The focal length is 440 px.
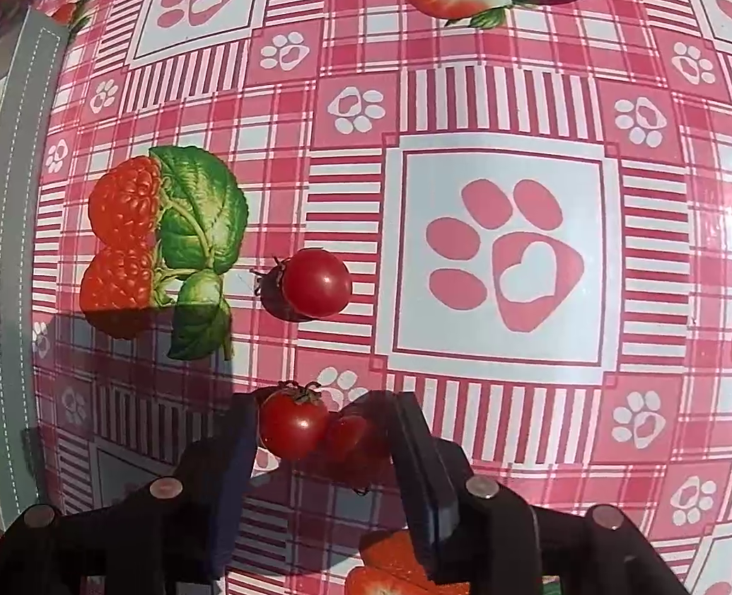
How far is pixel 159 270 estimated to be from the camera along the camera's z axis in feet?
0.501

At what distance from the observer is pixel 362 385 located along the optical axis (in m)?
0.134

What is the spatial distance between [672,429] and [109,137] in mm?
251

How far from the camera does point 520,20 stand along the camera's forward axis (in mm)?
124

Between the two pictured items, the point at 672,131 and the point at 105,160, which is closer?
the point at 672,131

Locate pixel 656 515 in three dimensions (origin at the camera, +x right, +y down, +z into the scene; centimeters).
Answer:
(10.0, 7.2, 10.9)

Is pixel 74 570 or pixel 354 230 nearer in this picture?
pixel 74 570

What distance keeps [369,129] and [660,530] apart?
0.170 m

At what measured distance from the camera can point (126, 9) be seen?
0.169m

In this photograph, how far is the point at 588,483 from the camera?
116 mm

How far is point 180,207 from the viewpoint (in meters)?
0.152

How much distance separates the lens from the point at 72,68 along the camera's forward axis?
0.177 meters

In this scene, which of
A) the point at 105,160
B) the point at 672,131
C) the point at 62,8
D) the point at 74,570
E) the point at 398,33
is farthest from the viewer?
the point at 62,8

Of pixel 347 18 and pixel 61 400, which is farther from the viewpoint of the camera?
pixel 61 400

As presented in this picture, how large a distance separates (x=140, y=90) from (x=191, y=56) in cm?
3.0

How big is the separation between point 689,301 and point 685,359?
0.059 feet

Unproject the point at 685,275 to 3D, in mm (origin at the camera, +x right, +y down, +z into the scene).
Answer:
(102, -7, 111)

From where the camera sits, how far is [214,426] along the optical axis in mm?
146

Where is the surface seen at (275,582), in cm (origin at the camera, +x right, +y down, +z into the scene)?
(-3.2, 10.9, 13.8)

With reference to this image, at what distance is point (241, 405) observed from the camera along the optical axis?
0.371ft

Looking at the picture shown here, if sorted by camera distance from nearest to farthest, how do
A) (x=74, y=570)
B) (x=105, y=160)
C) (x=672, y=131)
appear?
(x=74, y=570), (x=672, y=131), (x=105, y=160)

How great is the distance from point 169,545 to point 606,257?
134mm

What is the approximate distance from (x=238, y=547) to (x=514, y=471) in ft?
0.345
